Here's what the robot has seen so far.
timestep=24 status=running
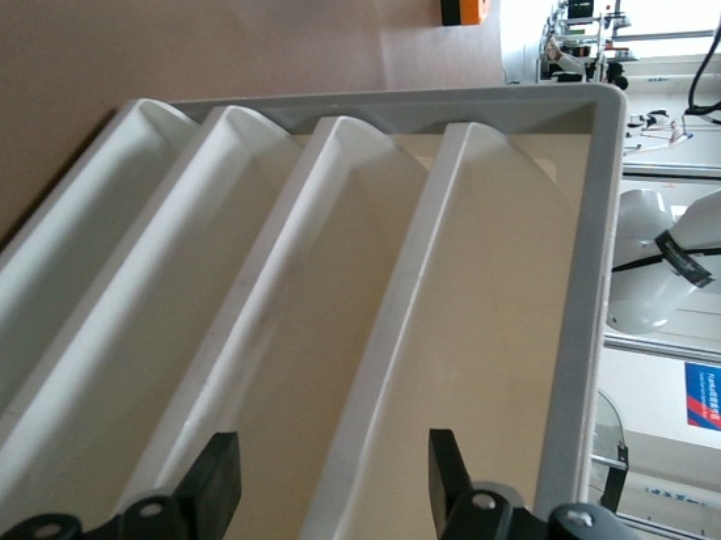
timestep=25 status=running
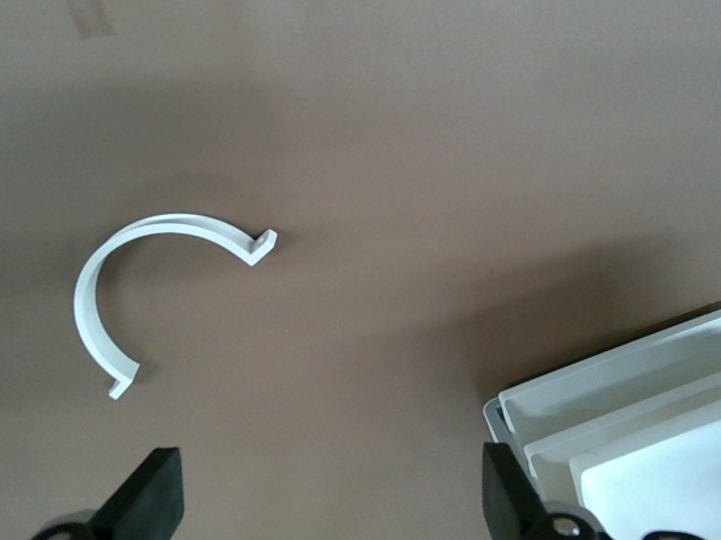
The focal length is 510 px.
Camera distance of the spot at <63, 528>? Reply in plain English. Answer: The spot at <63, 528> sits about 10.6 cm away.
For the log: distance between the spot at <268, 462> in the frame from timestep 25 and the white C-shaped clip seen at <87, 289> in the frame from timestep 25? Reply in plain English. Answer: roughly 24.1 cm
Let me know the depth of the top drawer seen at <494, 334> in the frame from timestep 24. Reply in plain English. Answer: Depth: 21.7 cm.
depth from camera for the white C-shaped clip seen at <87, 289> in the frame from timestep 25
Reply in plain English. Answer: That's 39.9 cm.
